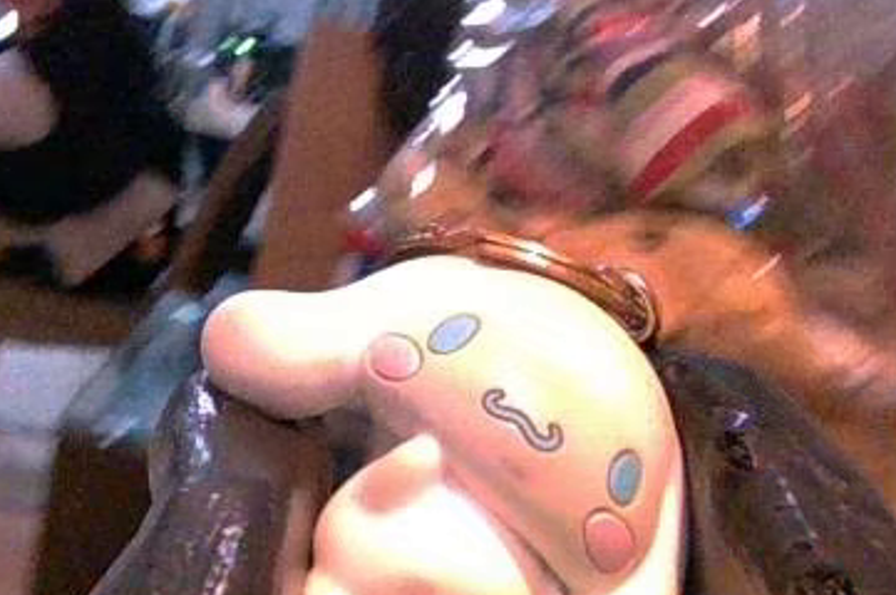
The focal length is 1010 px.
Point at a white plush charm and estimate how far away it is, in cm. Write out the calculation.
Pixel: (519, 511)
Opposite edges: (316, 552), (681, 480)
Size in pixels = sqrt((681 - 316)^2 + (552 - 480)^2) = 372 px
Real size: about 3.0 cm
Depth = focal length * real size / size in pixels = 1010 * 3.0 / 372 = 8.1 cm
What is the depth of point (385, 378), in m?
0.083
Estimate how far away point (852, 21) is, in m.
0.525
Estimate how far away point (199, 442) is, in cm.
8.2
